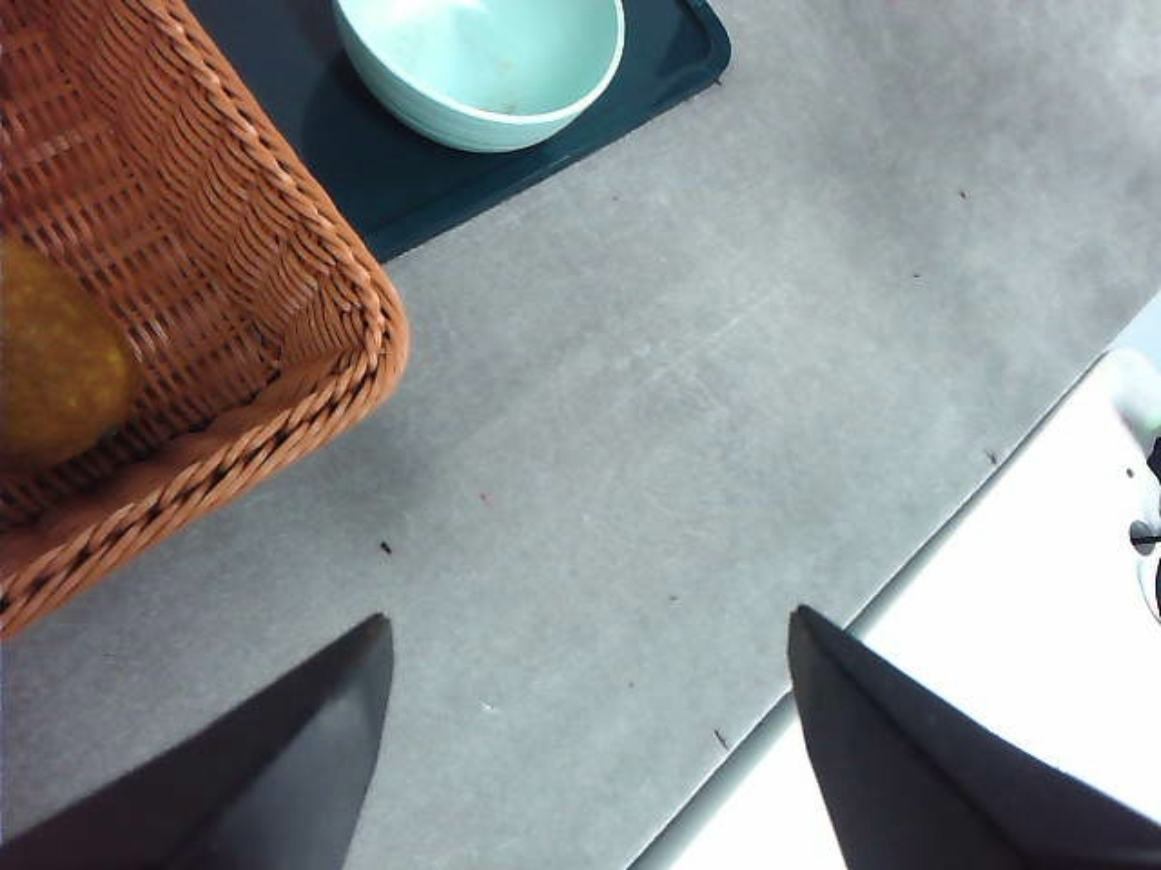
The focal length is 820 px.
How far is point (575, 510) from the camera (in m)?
0.346
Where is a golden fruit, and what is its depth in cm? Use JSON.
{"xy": [53, 363], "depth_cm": 23.7}
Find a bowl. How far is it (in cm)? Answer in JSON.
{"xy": [483, 66], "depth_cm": 38.4}
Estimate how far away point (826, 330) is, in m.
0.422
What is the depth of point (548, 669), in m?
0.324
